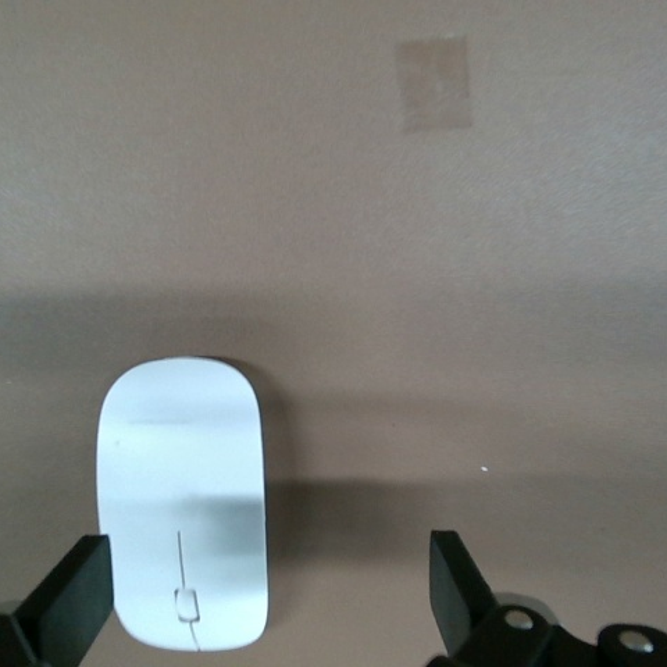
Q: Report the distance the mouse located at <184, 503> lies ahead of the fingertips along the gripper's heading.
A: roughly 0.8 in
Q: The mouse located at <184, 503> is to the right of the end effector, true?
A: no
